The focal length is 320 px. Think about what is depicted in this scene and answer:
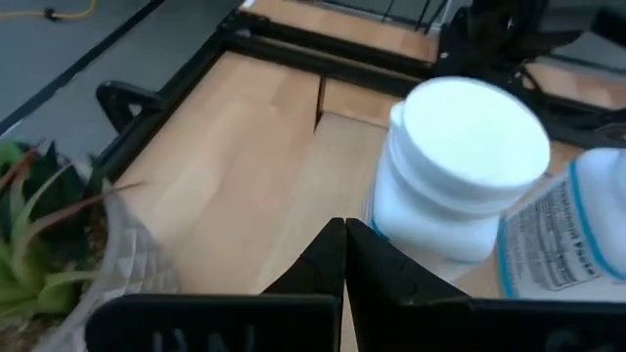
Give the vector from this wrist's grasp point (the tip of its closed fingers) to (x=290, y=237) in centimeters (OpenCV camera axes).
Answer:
(-2.2, 0.8, 3.9)

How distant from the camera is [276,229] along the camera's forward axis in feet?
1.00

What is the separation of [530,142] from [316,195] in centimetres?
9.8

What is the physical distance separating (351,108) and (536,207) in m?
0.30

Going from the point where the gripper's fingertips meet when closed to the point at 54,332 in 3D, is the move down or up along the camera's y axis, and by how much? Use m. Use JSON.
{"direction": "down", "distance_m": 0.048}

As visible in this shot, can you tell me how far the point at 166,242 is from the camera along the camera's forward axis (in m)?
0.29

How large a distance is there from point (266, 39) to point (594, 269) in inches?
19.32

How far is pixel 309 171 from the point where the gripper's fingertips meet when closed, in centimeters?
6.5

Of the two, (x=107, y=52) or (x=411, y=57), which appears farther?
(x=107, y=52)

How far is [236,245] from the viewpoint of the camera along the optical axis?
29.4cm

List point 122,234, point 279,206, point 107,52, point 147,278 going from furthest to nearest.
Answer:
point 107,52 > point 279,206 > point 147,278 > point 122,234

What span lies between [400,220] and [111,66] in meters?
2.08

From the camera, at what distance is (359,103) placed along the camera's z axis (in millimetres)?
422

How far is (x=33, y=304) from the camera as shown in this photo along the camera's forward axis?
13.4cm

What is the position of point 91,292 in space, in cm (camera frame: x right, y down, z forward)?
(-10.5, 5.3, 14.7)

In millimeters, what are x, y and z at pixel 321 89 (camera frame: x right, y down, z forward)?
(7, -122, 431)

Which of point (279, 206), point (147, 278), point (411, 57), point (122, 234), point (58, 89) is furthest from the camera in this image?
point (58, 89)

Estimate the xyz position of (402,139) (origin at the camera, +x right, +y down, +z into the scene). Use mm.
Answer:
(24, -11, 87)

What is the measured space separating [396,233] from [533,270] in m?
0.07

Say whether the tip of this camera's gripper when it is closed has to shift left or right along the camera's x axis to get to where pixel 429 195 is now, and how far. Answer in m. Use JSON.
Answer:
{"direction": "right", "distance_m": 0.021}

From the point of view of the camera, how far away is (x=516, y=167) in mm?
79

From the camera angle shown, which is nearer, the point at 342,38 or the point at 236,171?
the point at 236,171

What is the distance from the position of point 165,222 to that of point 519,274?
0.28 meters

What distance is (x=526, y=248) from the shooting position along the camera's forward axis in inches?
5.21

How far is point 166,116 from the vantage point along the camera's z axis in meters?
0.37

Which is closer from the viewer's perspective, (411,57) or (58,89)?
(411,57)

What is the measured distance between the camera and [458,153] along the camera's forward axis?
8.1 centimetres
